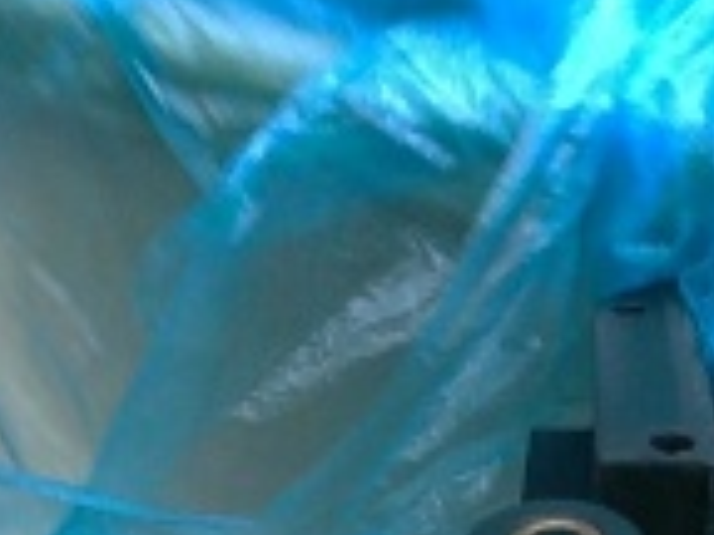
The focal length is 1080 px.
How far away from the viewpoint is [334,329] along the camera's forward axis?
0.13 meters

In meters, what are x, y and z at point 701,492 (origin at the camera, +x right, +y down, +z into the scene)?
(0.025, 0.016, 0.074)

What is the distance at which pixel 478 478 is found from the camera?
0.12 m

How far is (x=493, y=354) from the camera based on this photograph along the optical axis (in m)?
0.11

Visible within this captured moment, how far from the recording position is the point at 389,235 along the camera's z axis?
0.12 m

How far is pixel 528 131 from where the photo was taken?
11.3 cm

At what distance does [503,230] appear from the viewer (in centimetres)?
11.8

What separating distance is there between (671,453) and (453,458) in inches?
1.82

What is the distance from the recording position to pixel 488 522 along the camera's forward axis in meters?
0.07

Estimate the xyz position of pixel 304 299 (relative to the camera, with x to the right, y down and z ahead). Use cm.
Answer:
(-0.5, 0.4, 12.9)

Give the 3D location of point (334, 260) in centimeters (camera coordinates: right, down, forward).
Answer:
(-0.2, -0.1, 12.5)

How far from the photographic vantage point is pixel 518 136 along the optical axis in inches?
4.45

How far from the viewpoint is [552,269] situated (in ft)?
0.34

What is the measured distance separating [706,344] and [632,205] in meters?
0.01
